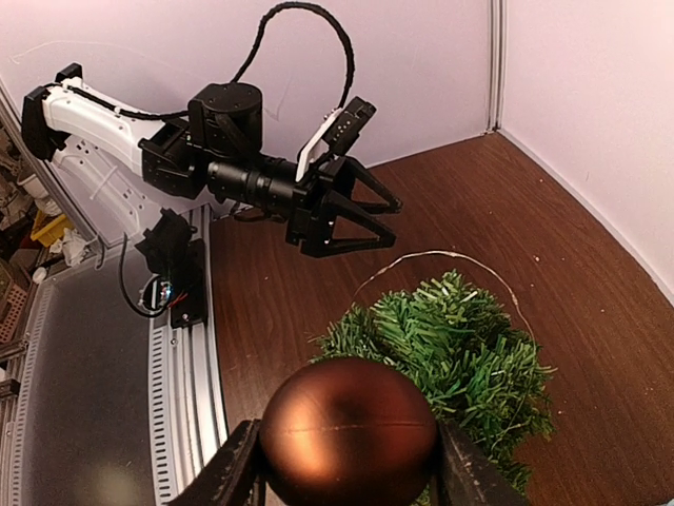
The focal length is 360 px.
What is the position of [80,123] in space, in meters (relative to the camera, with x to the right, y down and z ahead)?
(-0.316, -0.153, 0.332)

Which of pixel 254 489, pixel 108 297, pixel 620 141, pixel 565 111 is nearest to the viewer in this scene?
pixel 254 489

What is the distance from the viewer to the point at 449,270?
54.1cm

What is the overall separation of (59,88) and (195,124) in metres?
0.226

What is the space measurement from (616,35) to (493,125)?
1.462 feet

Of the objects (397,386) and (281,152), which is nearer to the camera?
(397,386)

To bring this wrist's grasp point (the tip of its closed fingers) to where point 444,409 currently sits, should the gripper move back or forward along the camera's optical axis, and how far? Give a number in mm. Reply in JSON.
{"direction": "forward", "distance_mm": 76}

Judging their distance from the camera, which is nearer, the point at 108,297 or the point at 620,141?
the point at 620,141

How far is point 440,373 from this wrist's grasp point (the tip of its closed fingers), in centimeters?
10.3

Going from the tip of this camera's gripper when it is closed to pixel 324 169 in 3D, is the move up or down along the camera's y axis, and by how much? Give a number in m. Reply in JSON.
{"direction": "up", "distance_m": 0.135}

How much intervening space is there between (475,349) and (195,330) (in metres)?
0.477

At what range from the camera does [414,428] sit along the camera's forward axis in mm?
74

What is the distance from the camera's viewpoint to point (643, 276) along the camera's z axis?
17.74 inches

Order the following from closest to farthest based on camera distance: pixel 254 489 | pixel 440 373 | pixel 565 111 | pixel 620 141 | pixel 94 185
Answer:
pixel 254 489 → pixel 440 373 → pixel 94 185 → pixel 620 141 → pixel 565 111

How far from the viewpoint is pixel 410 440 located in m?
0.072

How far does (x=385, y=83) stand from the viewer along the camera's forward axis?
690 mm

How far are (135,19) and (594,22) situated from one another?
77.6 centimetres

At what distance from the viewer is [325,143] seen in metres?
0.324

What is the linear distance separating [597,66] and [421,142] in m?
0.449

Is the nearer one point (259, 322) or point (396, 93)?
point (259, 322)

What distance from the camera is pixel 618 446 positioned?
30.8 cm

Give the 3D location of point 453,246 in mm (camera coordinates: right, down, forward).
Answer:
(183, -8, 573)

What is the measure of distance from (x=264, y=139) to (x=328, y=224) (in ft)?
1.484

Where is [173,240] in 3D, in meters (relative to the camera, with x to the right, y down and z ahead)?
(-0.262, -0.015, 0.512)

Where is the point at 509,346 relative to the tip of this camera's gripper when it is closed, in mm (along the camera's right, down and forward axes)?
(107, 7, 117)

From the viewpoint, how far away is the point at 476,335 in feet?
0.660

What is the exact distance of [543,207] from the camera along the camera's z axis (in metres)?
0.595
